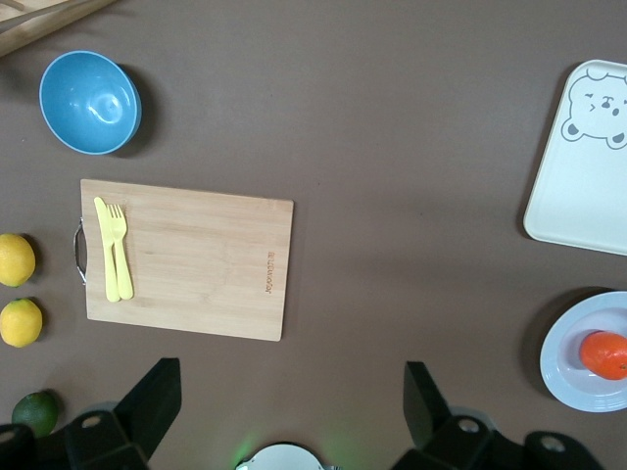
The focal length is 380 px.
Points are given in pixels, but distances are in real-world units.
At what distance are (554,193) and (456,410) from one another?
411 millimetres

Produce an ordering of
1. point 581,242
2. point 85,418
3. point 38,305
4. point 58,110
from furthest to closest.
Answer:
point 38,305, point 581,242, point 58,110, point 85,418

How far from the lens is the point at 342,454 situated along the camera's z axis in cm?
70.8

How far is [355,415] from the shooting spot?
0.687m

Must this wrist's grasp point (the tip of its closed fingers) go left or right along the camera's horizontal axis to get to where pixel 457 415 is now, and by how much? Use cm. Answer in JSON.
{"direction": "right", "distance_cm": 5.3}

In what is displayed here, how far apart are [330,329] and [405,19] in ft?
1.605

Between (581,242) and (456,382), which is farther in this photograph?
(456,382)

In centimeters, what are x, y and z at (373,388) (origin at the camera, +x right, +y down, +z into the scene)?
(10.2, 26.5, 67.3)

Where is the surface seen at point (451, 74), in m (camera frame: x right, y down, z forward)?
(0.196, -0.239, 0.549)

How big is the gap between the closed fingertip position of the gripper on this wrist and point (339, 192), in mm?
451

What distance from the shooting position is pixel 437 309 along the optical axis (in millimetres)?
636

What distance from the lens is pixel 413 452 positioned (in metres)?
0.088

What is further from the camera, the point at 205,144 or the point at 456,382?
the point at 456,382

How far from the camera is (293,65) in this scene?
54.9 centimetres

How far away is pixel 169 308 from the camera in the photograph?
63.1 cm

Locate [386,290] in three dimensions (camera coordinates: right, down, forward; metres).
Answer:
(0.116, 0.084, 0.628)

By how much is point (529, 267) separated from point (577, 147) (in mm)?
197

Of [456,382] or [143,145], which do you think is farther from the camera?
[456,382]

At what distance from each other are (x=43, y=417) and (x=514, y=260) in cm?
84.1

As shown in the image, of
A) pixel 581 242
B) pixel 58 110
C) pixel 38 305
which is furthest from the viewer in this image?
pixel 38 305

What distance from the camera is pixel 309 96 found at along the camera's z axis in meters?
0.559

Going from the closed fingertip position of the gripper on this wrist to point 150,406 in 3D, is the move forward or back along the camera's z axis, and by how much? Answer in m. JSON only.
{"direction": "back", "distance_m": 0.042}

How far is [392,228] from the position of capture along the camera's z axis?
0.604 metres

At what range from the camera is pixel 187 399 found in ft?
2.246

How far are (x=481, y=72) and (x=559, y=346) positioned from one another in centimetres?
45.9

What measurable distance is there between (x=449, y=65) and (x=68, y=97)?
1.800ft

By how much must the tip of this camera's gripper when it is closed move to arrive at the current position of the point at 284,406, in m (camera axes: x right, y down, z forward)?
(-0.048, 0.241, 0.521)
